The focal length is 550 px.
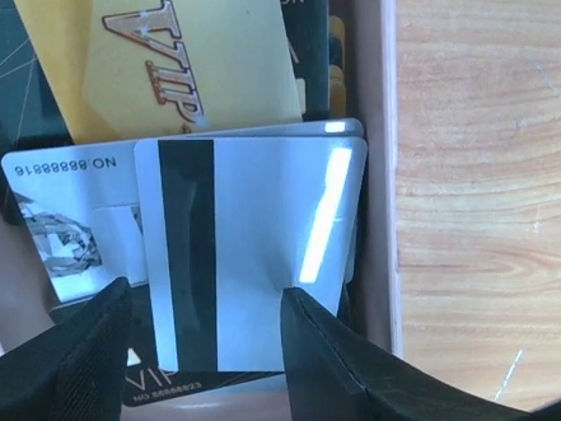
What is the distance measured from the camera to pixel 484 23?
147 mm

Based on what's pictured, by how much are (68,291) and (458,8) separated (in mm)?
128

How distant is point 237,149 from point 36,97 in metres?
0.048

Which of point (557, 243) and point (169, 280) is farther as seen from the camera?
point (557, 243)

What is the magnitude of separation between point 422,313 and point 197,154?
3.94 inches

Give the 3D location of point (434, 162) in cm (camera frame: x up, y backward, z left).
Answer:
(1.3, -16.2, -4.3)

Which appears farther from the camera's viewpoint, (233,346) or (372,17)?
(233,346)

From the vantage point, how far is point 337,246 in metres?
0.143

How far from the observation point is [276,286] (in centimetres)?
15.1

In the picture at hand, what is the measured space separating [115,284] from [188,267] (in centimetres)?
2.0

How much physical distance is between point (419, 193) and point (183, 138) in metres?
0.076

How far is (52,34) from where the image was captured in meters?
0.114

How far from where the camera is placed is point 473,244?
0.574ft

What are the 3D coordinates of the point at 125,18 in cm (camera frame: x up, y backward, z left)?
(4.1, -11.4, 3.3)

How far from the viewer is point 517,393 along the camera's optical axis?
20.3 cm

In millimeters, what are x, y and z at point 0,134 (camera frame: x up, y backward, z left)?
(18, -124, 67)

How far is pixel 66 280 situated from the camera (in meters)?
0.147

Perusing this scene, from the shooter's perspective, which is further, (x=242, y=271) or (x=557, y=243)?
(x=557, y=243)

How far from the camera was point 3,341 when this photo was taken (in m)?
0.129

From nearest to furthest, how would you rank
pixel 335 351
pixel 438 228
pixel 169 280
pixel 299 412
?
pixel 335 351 < pixel 299 412 < pixel 169 280 < pixel 438 228

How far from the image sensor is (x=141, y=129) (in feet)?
0.415

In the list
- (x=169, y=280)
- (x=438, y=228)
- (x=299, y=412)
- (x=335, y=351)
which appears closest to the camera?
(x=335, y=351)

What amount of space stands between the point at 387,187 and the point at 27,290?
0.098 metres
